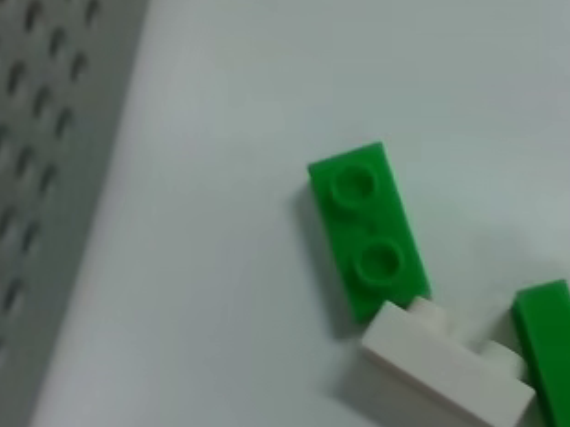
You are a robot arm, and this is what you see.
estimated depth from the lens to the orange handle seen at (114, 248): Not found
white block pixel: (444, 369)
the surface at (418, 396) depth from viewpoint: 22 centimeters
